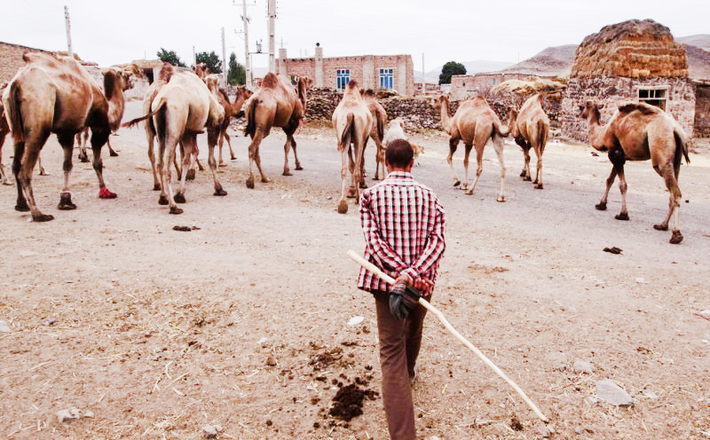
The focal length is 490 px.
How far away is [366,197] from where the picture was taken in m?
2.82

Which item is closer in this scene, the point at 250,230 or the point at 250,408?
the point at 250,408

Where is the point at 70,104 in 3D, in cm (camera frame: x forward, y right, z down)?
(696, -403, -164)

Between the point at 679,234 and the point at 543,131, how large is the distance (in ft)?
15.0

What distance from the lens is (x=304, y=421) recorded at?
2949 mm

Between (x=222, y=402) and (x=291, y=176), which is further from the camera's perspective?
(x=291, y=176)

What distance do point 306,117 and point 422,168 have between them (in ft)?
38.9

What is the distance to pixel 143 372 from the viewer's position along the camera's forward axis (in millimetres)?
3387

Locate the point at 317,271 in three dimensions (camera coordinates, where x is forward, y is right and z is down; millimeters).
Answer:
(5309, -407, 561)

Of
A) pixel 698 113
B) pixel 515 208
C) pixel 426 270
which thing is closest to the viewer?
pixel 426 270

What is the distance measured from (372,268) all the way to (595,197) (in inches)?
374

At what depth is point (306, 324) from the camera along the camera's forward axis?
4.12 metres

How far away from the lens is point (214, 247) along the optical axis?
5.98 meters

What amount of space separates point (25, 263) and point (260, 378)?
3.28 meters

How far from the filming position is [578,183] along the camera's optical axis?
12484mm

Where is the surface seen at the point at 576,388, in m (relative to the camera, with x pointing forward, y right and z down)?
(3.34, 1.50, 1.14)

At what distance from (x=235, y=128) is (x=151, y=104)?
1419 centimetres

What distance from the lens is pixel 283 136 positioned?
21.4 m

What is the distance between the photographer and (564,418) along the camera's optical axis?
120 inches

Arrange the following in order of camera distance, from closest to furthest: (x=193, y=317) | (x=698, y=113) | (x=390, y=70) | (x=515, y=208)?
(x=193, y=317)
(x=515, y=208)
(x=698, y=113)
(x=390, y=70)

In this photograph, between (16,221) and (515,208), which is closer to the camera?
(16,221)

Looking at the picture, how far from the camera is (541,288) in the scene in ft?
16.7

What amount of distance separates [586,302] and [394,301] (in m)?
3.07
